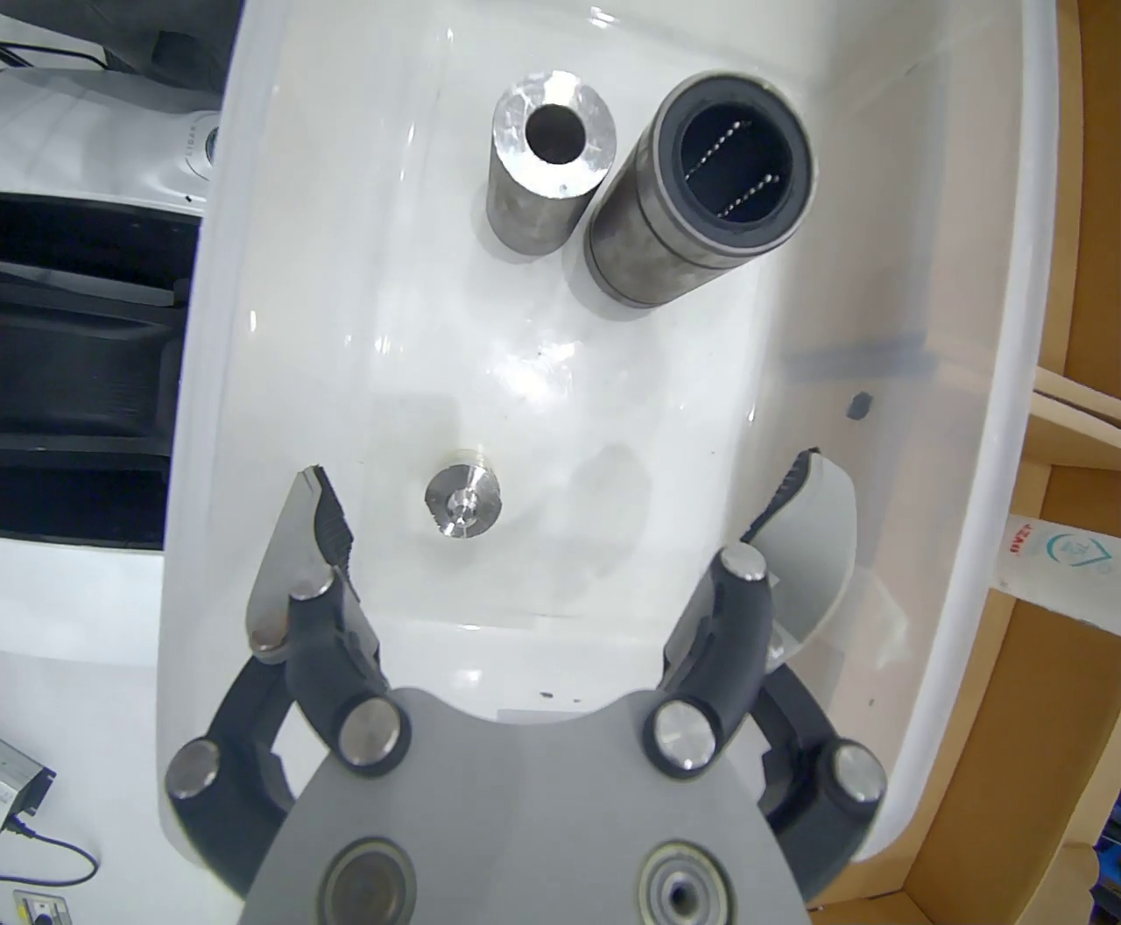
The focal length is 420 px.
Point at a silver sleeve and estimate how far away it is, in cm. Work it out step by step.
Position in the image: (549, 157)
Endpoints: (490, 159), (609, 168)
Span in the image = √((609 - 490)² + (168 - 159)²) = 119 px
Physical span ≈ 3.7 cm
Depth = focal length · physical span / span in the image = 420 · 3.7 / 119 = 13.1 cm
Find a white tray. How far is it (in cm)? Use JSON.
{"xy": [998, 352], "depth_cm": 10.3}
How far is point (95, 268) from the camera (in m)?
0.442
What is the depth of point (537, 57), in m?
0.167
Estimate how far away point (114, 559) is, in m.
0.370
